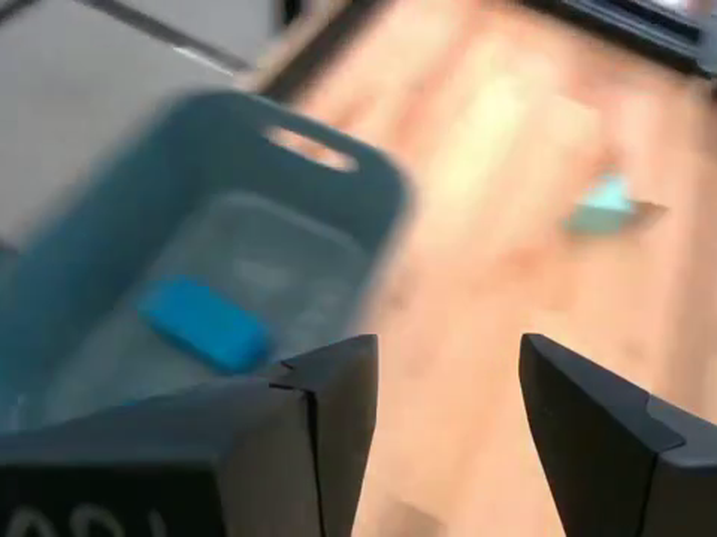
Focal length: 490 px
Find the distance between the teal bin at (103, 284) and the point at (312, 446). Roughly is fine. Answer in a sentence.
I get 25 cm.
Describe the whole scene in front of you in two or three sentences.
Your two dark gripper fingers are at the bottom of the view, held apart over a light wooden surface. On the left is a teal bin with a handle slot and a bright blue block inside, and a small light teal object sits on the wood toward the upper right. The background is out of focus, with a grey area at the upper left and something dark at the upper right.
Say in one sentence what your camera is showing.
A blurry view past two dark gripper fingers shows a teal bin with a blue block in it, next to a small light teal object on a wooden surface.
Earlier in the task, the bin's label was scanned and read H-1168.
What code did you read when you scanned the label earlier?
It was H-1168.
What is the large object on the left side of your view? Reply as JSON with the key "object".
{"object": "teal bin"}
